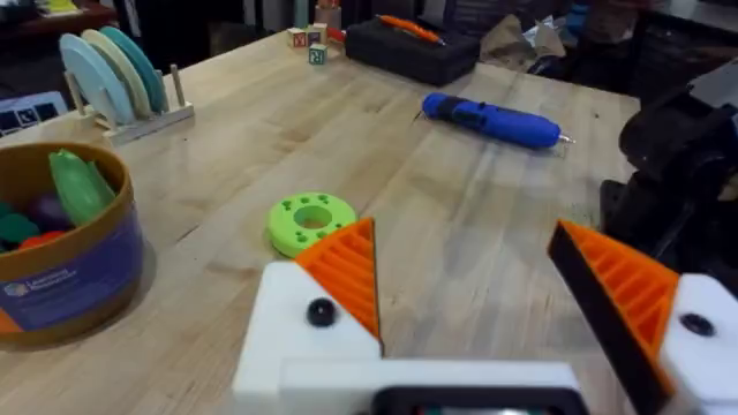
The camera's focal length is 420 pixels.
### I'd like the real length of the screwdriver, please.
9.5 in

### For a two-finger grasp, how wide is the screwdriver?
1.8 in

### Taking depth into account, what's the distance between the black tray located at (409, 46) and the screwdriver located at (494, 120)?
9.8 in

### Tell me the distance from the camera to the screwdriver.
24.3 in

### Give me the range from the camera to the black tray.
30.2 in

